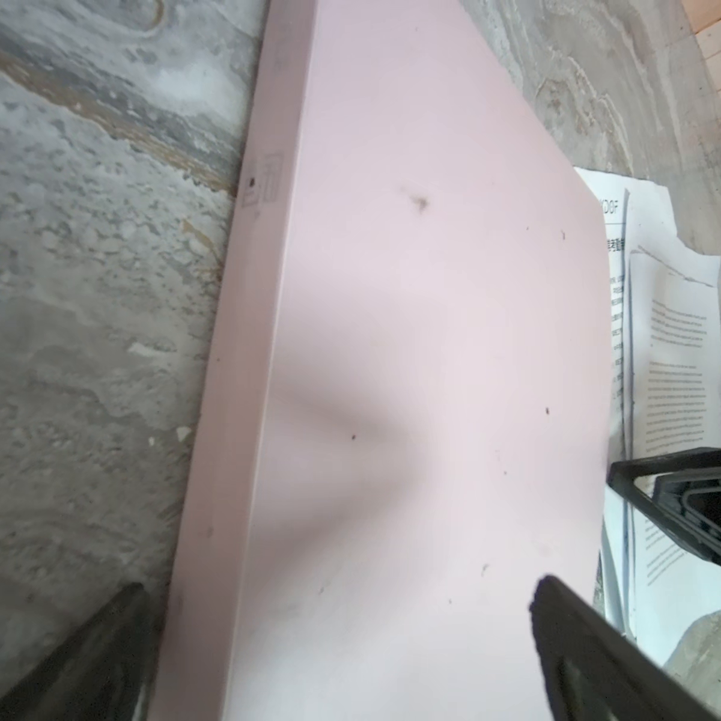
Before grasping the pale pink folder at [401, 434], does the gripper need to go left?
no

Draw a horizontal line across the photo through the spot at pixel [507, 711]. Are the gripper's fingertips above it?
Yes.

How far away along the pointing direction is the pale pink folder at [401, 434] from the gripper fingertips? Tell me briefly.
3.9 centimetres forward.

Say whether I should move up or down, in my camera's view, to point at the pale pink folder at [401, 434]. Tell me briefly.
Go up to aim at the pale pink folder at [401, 434].

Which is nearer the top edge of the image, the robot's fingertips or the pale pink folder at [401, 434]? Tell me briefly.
The pale pink folder at [401, 434] is nearer the top of the image than the robot's fingertips.

